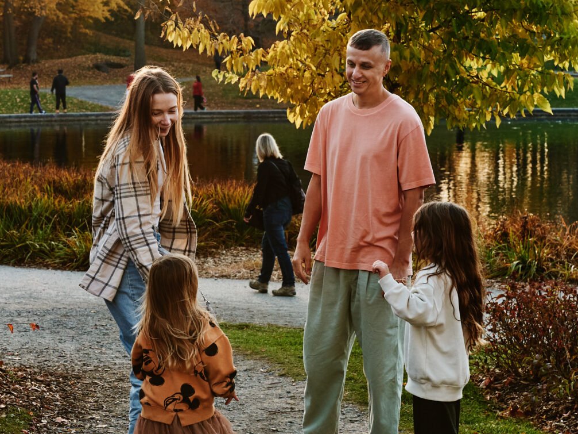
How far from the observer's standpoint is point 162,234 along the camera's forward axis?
5.29 m

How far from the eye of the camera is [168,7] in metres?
11.6

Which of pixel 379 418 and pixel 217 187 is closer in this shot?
pixel 379 418

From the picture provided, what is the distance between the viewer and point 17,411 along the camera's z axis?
261 inches

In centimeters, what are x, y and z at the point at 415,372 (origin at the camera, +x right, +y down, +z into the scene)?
(53, 66, 500)

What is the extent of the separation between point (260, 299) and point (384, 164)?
243 inches

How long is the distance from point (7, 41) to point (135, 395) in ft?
161

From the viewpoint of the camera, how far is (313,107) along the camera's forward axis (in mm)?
10511

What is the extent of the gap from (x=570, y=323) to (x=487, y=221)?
32.6ft

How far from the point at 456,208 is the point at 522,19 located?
5.23 metres

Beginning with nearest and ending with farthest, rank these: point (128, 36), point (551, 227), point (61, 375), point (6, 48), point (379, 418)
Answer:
point (379, 418), point (61, 375), point (551, 227), point (6, 48), point (128, 36)

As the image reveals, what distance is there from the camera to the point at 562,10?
9737 millimetres

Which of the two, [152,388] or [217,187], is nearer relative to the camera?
[152,388]

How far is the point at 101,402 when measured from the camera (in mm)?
7142

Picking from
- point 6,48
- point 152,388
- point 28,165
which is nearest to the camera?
point 152,388

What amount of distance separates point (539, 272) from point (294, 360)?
5288mm

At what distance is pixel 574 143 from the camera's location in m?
32.8

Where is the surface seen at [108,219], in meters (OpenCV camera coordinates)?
(-0.83, 0.01, 5.23)

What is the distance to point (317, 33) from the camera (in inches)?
394

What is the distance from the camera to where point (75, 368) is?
315 inches

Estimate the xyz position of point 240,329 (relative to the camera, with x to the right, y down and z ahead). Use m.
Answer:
(-0.41, 0.93, 9.61)

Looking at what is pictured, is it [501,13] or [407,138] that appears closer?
[407,138]

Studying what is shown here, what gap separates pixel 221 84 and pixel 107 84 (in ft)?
16.5
